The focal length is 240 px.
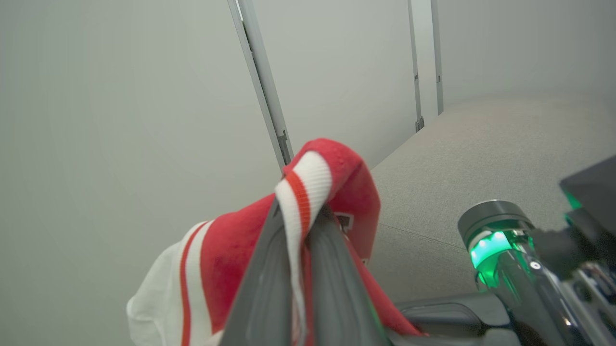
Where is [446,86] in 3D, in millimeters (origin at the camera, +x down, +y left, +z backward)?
(-434, -755, -1271)

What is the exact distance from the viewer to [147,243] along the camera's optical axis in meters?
0.519

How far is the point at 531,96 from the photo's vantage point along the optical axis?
87.8 centimetres

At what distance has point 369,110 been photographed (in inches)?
44.06

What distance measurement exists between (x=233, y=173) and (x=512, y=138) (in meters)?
0.757

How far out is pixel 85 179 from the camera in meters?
0.434

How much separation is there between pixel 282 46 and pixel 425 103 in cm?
107.5

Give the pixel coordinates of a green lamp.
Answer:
[488, 245]

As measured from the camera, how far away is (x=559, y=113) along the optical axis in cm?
68.3

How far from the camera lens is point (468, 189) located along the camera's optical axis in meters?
0.468

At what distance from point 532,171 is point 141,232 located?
0.835m

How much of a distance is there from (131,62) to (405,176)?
2.168 feet

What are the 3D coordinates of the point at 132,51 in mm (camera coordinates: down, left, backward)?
(-235, 363, -467)

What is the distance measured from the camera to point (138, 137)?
0.491m

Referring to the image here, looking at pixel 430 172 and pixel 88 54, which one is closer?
pixel 88 54

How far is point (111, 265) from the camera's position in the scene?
473mm

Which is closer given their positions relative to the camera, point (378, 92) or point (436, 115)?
point (378, 92)

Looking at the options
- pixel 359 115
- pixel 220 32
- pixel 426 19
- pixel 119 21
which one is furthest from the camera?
pixel 426 19
